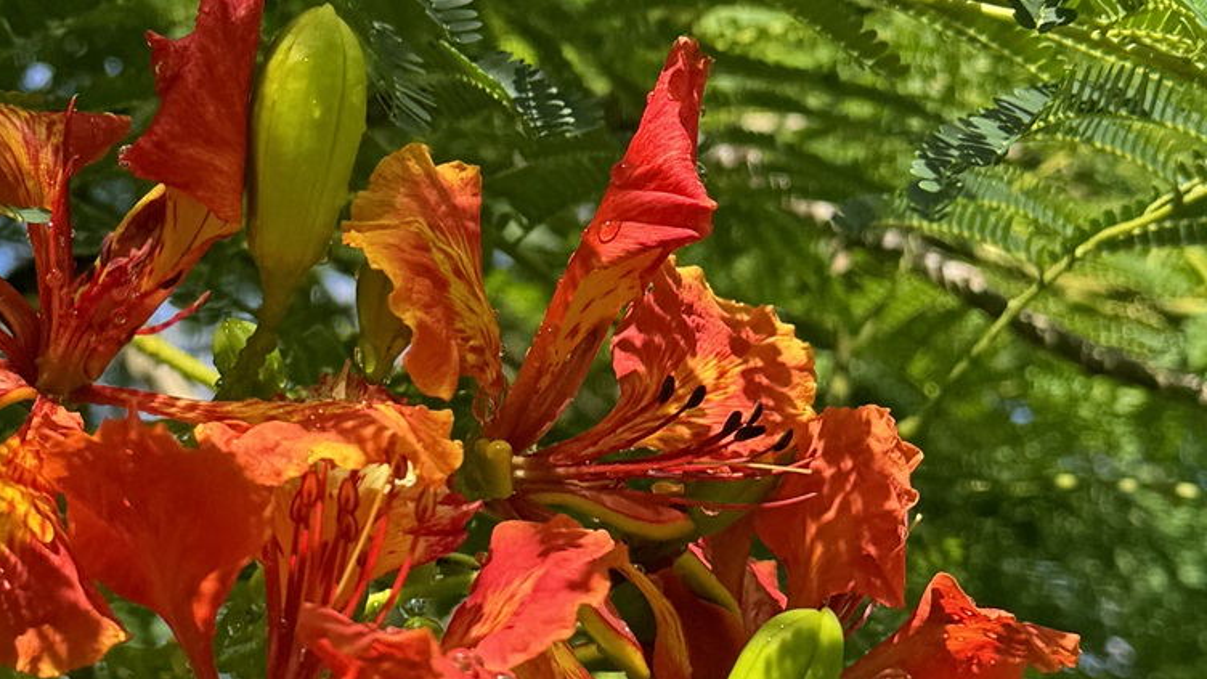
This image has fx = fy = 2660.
**Checking: how far is the orange flower at pixel (31, 178) from my camera right now?**
Around 34.8 centimetres.

**which of the point at (1150, 32) and the red flower at pixel (312, 630) does the camera see from farther away**
I think the point at (1150, 32).

**Give the depth of the point at (286, 585) relative to the camera.**
Looks like 32.4 centimetres.

**Looking at this photo, what's the depth of the red petal at pixel (615, 249)?**
Around 34.4 centimetres.

